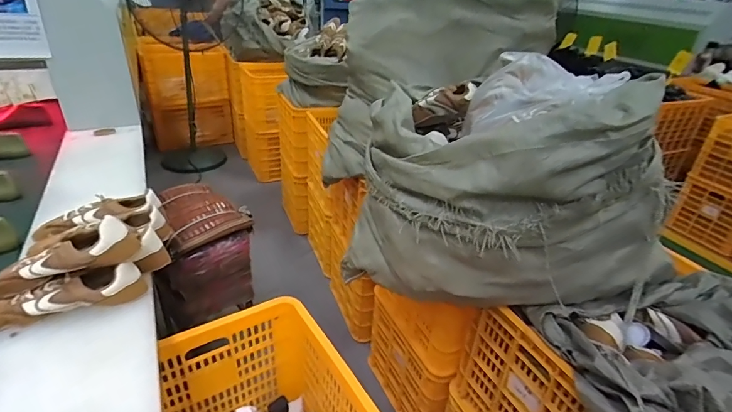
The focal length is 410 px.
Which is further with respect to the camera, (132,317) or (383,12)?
(383,12)

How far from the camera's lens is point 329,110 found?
188.8 centimetres

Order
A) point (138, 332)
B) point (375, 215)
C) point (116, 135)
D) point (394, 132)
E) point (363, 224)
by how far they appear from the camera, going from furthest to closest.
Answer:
point (116, 135), point (363, 224), point (375, 215), point (394, 132), point (138, 332)

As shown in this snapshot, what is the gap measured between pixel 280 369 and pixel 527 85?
89.0 cm

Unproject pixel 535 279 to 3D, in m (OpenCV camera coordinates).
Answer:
(0.326, 0.142, 0.789)

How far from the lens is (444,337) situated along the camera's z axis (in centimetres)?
114.6

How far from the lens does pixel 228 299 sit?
4.671 feet

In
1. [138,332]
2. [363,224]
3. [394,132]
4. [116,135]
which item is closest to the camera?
[138,332]

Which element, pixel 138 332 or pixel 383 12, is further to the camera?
pixel 383 12

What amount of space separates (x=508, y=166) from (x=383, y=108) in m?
0.335

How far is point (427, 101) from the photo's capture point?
97.5 centimetres

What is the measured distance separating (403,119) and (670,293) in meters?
0.740

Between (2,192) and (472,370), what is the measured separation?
1338 millimetres

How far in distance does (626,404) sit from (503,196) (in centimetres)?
39.6

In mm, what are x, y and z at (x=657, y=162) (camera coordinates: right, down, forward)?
(589, -88, 829)

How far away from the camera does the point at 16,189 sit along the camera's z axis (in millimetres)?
1133

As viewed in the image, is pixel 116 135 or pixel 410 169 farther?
pixel 116 135

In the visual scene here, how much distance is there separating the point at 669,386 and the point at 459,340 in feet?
1.696

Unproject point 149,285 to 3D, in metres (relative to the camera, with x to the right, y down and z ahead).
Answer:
(-0.424, 0.155, 0.802)

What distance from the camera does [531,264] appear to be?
29.78 inches

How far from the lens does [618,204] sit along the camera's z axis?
81.6 centimetres

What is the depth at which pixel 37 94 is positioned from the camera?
1437 mm

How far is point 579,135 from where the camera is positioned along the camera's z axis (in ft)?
2.185
